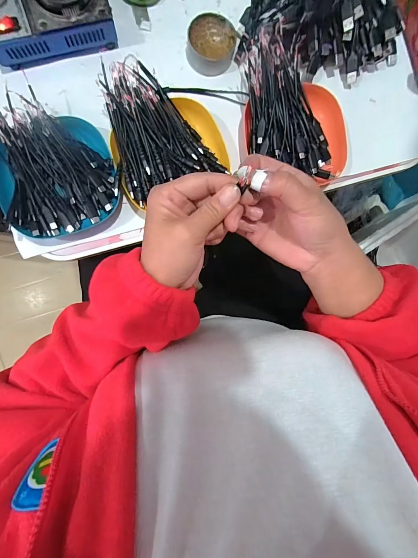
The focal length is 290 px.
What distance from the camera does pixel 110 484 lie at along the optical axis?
0.171 m

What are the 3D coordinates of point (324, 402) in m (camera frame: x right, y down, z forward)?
(0.089, 0.094, 0.222)

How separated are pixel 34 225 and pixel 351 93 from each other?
471 mm

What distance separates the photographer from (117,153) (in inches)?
13.83

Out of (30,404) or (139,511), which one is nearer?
(139,511)

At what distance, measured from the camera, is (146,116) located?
343mm

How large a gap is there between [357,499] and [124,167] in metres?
0.370

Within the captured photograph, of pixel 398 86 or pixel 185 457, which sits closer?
pixel 185 457

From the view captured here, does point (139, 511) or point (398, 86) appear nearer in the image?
point (139, 511)

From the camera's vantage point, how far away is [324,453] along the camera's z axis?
0.190 metres

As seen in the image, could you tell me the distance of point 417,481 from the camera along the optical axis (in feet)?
0.549

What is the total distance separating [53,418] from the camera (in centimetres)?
25.3

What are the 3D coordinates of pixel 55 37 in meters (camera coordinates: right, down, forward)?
(-0.185, -0.291, 0.349)

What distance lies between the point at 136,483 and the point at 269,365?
135 mm

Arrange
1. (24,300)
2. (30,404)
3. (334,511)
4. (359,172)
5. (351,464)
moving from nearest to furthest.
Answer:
(334,511) → (351,464) → (30,404) → (359,172) → (24,300)

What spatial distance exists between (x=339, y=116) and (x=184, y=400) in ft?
1.309

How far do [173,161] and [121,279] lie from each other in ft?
0.576

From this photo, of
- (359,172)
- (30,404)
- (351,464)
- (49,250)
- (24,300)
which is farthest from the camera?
(24,300)

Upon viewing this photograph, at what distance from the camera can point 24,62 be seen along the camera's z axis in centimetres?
35.4

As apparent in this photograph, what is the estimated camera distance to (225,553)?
0.490ft

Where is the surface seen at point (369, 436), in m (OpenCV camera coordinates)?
(0.107, 0.105, 0.193)

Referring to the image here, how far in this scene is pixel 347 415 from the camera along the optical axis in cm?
21.0

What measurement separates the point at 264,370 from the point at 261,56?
366 millimetres
